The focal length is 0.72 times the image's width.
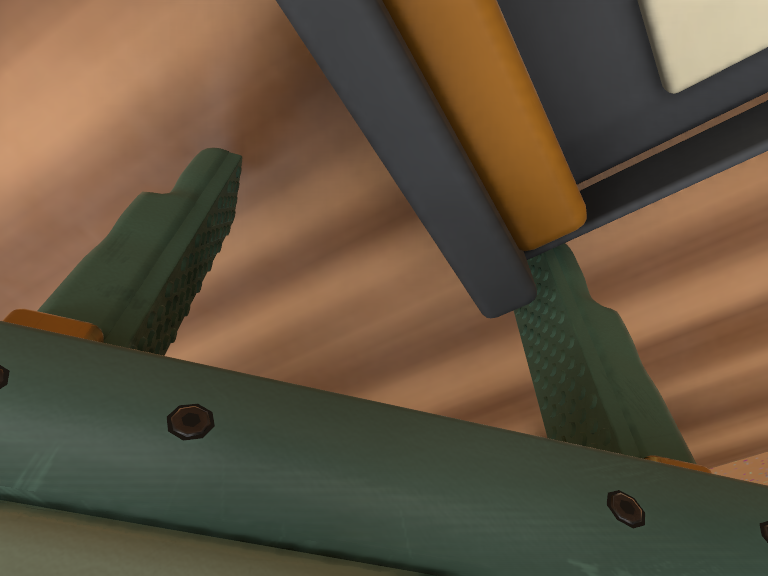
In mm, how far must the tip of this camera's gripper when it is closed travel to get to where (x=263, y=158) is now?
40

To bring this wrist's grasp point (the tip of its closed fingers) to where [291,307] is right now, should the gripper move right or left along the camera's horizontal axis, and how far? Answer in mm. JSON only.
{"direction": "left", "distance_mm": 32}

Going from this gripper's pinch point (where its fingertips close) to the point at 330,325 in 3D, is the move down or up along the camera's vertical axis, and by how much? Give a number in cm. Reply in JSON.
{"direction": "down", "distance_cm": 3.0}

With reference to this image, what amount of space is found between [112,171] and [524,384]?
0.161 meters

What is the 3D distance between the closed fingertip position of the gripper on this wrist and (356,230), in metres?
0.022

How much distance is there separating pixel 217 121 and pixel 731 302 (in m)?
0.177

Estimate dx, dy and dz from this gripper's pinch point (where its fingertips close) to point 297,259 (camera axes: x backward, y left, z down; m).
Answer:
(-0.027, 0.028, 0.007)

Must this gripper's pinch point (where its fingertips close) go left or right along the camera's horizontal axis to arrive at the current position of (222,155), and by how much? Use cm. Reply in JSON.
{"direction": "left", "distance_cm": 4.0}

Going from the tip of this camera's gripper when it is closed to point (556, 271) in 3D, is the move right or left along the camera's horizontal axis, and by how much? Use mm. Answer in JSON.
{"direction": "right", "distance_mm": 42}

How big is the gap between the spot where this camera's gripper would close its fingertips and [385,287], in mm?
38

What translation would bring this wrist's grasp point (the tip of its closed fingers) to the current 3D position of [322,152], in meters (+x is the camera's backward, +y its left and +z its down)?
(-0.004, 0.018, -0.021)

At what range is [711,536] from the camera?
6.5cm

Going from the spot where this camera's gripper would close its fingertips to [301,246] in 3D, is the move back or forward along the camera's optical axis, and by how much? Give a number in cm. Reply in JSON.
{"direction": "forward", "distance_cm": 2.4}

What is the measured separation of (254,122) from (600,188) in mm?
93

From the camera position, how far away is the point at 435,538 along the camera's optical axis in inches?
2.18

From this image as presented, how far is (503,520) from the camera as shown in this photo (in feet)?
0.194

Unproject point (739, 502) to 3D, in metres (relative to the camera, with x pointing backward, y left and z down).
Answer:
(-0.071, -0.045, 0.027)

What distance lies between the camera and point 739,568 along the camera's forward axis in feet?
0.206

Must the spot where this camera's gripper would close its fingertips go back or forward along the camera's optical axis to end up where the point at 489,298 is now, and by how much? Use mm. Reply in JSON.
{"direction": "back", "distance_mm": 27}

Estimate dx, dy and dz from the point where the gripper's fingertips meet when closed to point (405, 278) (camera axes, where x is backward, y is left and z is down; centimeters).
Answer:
(-3.2, -0.7, 1.4)
